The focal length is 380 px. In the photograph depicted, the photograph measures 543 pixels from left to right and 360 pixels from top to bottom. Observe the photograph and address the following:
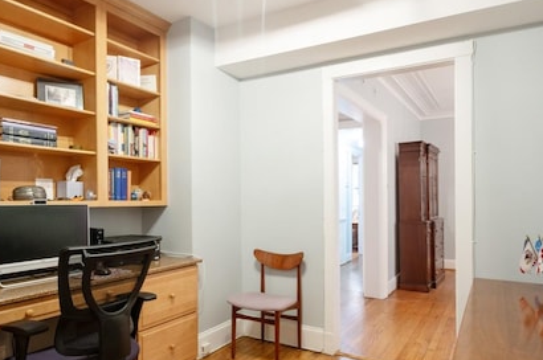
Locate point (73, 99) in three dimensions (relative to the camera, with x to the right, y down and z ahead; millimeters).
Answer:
(-1294, -513, 2596)

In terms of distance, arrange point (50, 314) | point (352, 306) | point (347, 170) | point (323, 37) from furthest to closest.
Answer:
1. point (347, 170)
2. point (352, 306)
3. point (323, 37)
4. point (50, 314)

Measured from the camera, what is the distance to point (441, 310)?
4136mm

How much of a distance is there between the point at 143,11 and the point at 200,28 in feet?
1.43

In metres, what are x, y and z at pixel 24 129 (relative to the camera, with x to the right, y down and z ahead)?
(-1.44, -0.29, 2.31)

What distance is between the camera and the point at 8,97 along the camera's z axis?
223 cm

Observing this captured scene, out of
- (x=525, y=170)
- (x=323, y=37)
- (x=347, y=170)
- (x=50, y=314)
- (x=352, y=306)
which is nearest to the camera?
(x=50, y=314)

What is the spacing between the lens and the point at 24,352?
1.66 metres

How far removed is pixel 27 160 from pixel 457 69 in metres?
2.87

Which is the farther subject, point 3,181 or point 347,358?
point 347,358

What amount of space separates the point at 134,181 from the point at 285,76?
1537 millimetres

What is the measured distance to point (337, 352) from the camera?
9.73 feet

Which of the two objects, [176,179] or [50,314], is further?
[176,179]

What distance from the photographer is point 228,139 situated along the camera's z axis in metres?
3.36

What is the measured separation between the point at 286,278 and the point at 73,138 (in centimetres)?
193

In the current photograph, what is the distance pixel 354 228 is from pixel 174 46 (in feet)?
22.0

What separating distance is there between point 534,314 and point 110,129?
271 cm

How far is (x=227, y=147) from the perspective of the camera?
3.34 metres

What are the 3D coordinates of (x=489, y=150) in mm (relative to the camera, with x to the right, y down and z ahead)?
(1391, -182, 2452)

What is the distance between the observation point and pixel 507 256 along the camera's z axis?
2355 millimetres

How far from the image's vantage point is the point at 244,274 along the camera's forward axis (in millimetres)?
3396

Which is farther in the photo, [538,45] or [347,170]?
[347,170]

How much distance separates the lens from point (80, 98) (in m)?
2.65
